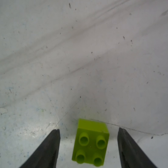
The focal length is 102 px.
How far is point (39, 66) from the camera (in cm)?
11.1
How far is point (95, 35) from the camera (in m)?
0.112
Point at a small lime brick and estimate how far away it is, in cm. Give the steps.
Location: (91, 141)
Edge pixels: (75, 140), (107, 146)
Apparent size = √((107 - 75)² + (146 - 140)²) = 33 px
Real size ≈ 3.1 cm
Depth = focal length × real size / apparent size = 102 × 3.1 / 33 = 9.6 cm
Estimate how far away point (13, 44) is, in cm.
10.9
